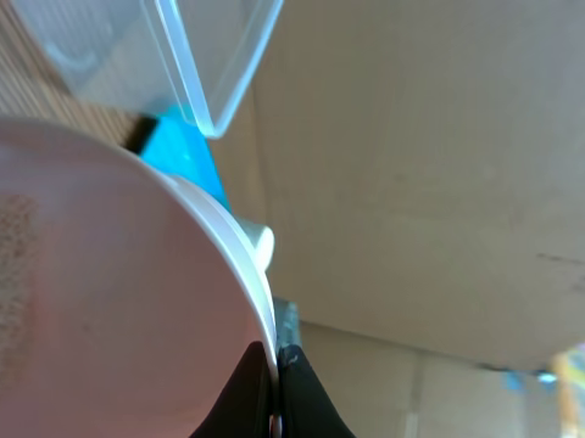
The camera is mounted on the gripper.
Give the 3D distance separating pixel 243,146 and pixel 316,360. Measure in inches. Somewhere around 34.5 in.
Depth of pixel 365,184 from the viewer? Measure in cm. That's 71.2 cm.
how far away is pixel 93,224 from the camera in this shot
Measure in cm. That's 12.8 cm.
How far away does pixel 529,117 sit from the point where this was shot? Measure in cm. Looks like 53.5 cm.
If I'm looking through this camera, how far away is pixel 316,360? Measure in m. The camera is 1.251 m from pixel 316,360.
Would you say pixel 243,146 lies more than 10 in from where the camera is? yes
